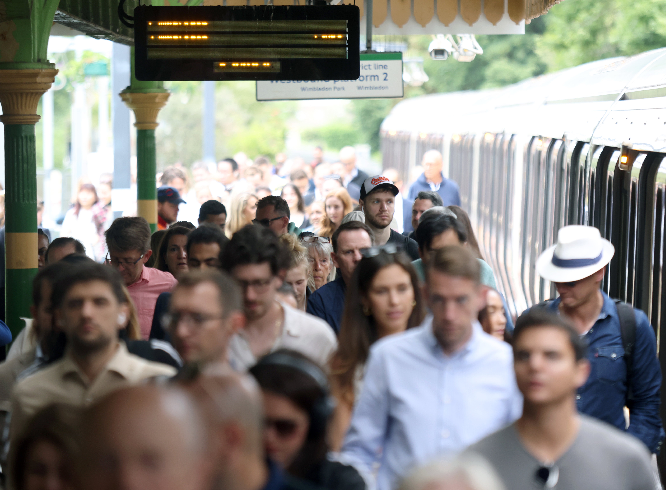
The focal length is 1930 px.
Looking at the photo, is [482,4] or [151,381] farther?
[482,4]

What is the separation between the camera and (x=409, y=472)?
4441 mm

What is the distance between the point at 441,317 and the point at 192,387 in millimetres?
1980

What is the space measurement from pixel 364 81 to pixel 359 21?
8.84 metres

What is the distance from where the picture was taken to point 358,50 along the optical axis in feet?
43.1

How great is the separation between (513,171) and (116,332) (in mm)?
18121

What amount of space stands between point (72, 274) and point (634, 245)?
20.8 feet

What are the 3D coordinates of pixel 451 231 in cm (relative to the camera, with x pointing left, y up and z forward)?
(-61, 7, 993)

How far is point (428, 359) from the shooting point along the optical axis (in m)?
6.14

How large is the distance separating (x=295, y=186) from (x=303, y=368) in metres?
18.4

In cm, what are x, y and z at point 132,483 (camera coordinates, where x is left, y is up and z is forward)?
(37, -44, 357)

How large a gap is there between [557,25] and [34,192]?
66.9m

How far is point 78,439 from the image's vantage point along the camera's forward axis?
456 cm

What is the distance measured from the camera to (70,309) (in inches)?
263

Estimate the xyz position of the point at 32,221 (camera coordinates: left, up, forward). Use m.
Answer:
(2.21, 0.17, 14.22)

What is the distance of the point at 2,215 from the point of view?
2139 centimetres

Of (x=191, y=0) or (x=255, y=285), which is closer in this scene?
(x=255, y=285)

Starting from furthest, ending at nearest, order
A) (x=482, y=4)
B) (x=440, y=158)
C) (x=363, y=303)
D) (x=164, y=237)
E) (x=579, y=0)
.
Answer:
(x=579, y=0)
(x=440, y=158)
(x=482, y=4)
(x=164, y=237)
(x=363, y=303)

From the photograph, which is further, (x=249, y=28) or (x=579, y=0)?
(x=579, y=0)

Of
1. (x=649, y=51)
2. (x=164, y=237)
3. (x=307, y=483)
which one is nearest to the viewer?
(x=307, y=483)

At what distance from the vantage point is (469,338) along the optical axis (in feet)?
20.2

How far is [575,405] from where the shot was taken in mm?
8211

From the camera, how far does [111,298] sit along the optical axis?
22.2ft
